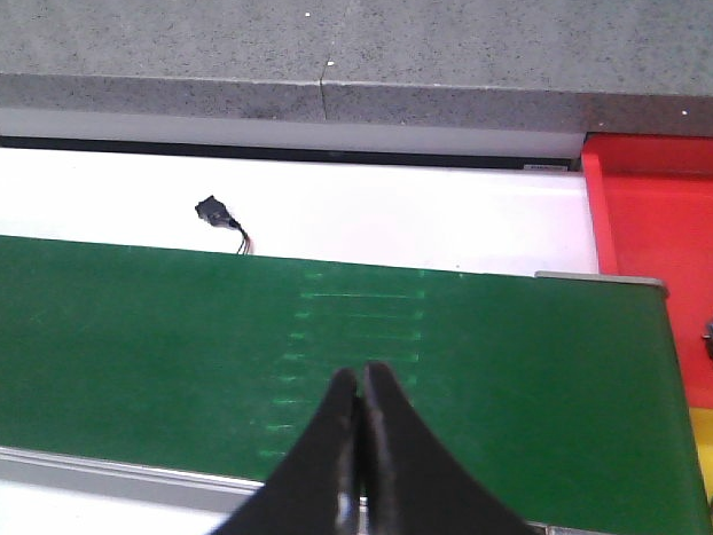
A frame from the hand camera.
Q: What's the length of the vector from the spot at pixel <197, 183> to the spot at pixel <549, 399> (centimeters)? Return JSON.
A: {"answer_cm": 37}
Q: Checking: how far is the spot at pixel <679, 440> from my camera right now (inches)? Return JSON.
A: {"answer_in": 12}
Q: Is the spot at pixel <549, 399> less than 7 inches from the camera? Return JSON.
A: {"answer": false}
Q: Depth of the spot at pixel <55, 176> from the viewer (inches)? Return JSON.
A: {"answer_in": 22}
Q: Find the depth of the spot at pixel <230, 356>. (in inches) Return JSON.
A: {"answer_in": 13}
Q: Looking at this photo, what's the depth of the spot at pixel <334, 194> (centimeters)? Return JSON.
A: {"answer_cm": 52}
